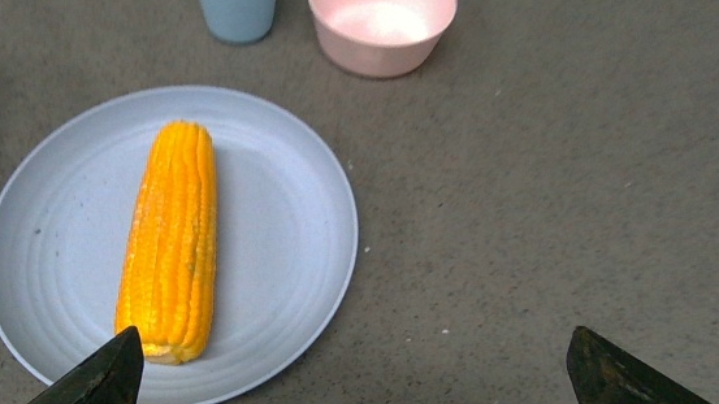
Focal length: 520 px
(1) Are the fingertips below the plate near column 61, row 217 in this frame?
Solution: yes
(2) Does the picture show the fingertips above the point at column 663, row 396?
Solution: yes
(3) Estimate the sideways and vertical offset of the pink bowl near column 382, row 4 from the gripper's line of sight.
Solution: 0.062 metres to the right, 0.008 metres up
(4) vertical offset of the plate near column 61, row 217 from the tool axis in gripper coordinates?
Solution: 0.096 metres down
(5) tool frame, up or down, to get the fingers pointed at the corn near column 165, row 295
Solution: down
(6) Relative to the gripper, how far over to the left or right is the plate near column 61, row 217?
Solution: 0.168 metres to the left
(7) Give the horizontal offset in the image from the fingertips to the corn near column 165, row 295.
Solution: 0.080 metres to the left
